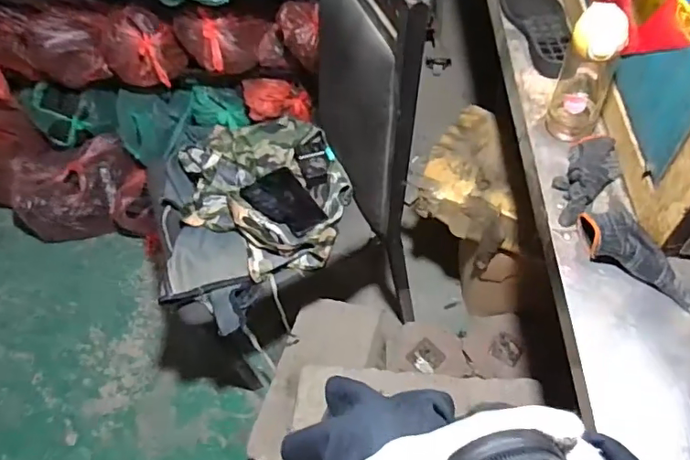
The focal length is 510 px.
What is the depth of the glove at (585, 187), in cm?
74.2
